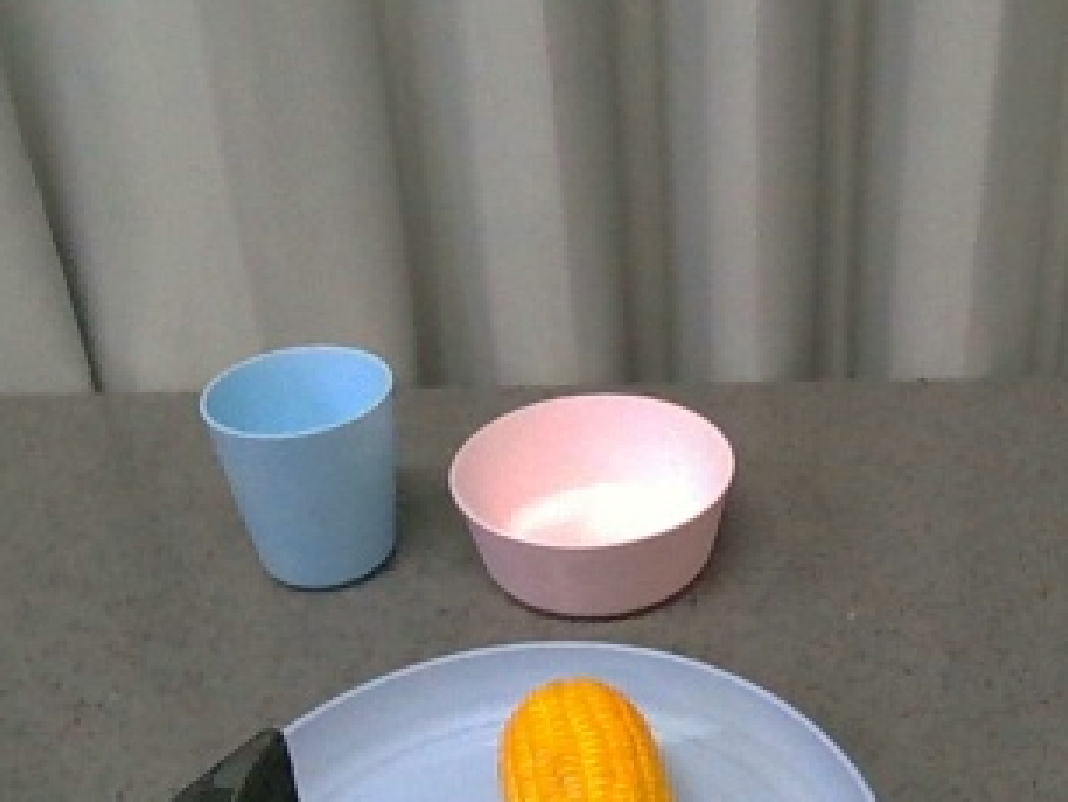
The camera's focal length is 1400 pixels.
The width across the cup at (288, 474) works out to 6.7 cm.
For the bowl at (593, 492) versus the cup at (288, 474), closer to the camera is the cup.
